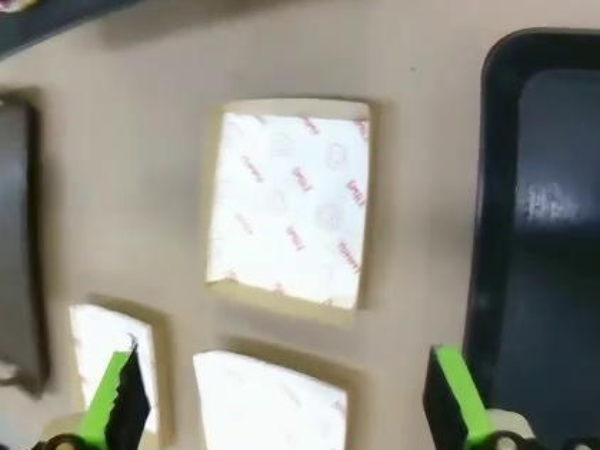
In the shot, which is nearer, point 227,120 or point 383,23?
point 383,23

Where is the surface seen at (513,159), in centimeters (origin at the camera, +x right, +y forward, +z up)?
(12.8, 29.1, 3.9)

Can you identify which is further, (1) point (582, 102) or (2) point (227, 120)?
(2) point (227, 120)

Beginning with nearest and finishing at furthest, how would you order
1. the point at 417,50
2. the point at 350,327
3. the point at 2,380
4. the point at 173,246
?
the point at 417,50 < the point at 350,327 < the point at 173,246 < the point at 2,380

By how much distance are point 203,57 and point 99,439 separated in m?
0.363

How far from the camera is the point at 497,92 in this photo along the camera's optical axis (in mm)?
277

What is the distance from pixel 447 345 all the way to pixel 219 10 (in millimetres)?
310

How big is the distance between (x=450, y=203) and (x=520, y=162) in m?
0.053

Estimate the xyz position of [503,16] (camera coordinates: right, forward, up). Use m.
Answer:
(0.128, 0.287, 0.128)

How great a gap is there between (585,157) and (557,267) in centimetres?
6.7

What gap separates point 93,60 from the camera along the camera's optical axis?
480 mm

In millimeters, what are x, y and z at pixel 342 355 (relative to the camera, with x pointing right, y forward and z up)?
(32, 373, -96)

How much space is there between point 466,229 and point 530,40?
12.3 cm

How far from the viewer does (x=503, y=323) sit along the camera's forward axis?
1.000 ft

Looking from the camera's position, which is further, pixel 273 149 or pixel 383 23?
pixel 273 149

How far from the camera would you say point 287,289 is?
0.391 metres

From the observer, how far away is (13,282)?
1.984 feet

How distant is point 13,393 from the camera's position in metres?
0.661

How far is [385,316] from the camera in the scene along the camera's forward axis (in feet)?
1.156

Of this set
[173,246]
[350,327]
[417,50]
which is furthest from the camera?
[173,246]

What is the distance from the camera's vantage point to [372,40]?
333 millimetres

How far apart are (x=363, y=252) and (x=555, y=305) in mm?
134

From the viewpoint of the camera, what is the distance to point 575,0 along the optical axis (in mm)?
262
